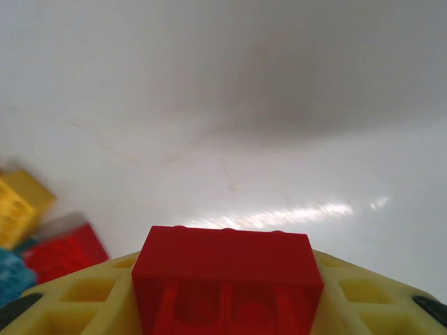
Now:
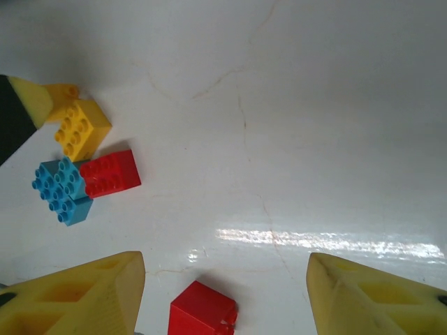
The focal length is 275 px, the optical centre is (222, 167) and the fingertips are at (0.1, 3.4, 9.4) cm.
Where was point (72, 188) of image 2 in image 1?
[17, 282]
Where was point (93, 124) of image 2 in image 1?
[32, 205]
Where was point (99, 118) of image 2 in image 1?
[37, 194]
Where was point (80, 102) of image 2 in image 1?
[8, 181]
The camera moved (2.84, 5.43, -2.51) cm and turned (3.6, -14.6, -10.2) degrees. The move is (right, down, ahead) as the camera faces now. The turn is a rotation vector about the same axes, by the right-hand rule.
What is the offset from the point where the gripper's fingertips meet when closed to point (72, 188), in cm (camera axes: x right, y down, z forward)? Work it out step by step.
Match in image 1: (17, 282)
Lens distortion: small
Without the rotation = (17, 282) rotated by (-3.6, 14.6, 10.2) degrees = (91, 256)
Parallax in y = 256 − 188 = 68 px
Pixels from centre = 256 − 167 = 89 px
Depth = (focal length × move down − pixels from centre × move ahead) / parallax = (275 × 5.43 − 89 × (-2.51)) / 68 = (1493.25 − (-223.39)) / 68 = 1716.64 / 68 = 25.2 cm
Right of the camera = (x − centre x) × depth / focal length = (72 − 222) × 25.2 / 275 = -13.7 cm
Down from the camera = (y − centre y) × depth / focal length = (188 − 167) × 25.2 / 275 = 1.9 cm
From the fingertips = (right, down, depth) − fingertips = (-13.7, 1.9, 25.2) − (0.1, 3.4, 9.4) = (-13.8, -1.5, 15.8) cm
Between the fingers? no
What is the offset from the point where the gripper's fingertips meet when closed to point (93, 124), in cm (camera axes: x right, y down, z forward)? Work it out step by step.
Match in image 1: (32, 205)
Lens distortion: small
Without the rotation = (32, 205) rotated by (-3.6, 14.6, 10.2) degrees = (116, 192)
Parallax in y = 192 − 124 = 68 px
Pixels from centre = 192 − 167 = 25 px
Depth = (focal length × move down − pixels from centre × move ahead) / parallax = (275 × 5.43 − 25 × (-2.51)) / 68 = (1493.25 − (-62.75)) / 68 = 1556 / 68 = 22.9 cm
Right of the camera = (x − centre x) × depth / focal length = (93 − 222) × 22.9 / 275 = -10.7 cm
Down from the camera = (y − centre y) × depth / focal length = (124 − 167) × 22.9 / 275 = -3.6 cm
From the fingertips = (right, down, depth) − fingertips = (-10.7, -3.6, 22.9) − (0.1, 3.4, 9.4) = (-10.8, -7.0, 13.5) cm
Between the fingers? no
